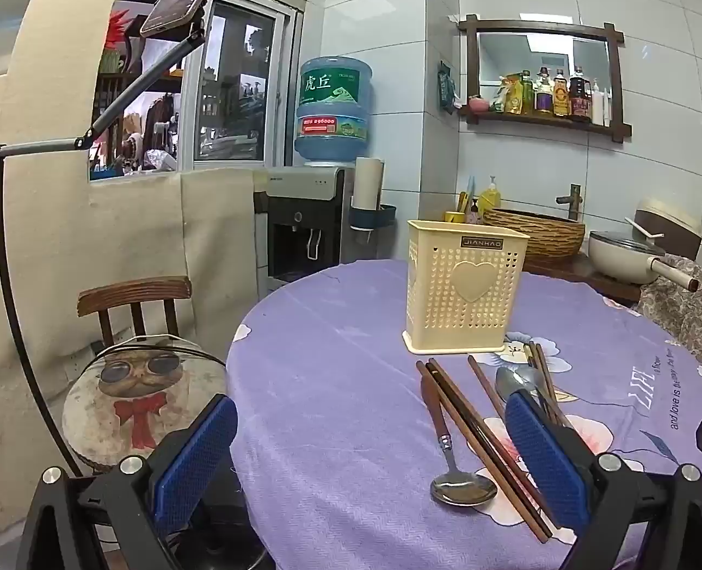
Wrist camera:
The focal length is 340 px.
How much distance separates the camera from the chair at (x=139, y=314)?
60.3 cm
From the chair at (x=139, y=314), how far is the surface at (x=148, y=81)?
45.8 cm
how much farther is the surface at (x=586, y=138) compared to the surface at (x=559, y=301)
46.4 cm
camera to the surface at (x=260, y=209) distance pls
118.7 cm
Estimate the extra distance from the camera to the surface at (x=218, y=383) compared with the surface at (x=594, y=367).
15.5 cm
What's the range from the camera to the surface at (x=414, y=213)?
117.2 cm
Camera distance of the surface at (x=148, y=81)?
35.1 cm
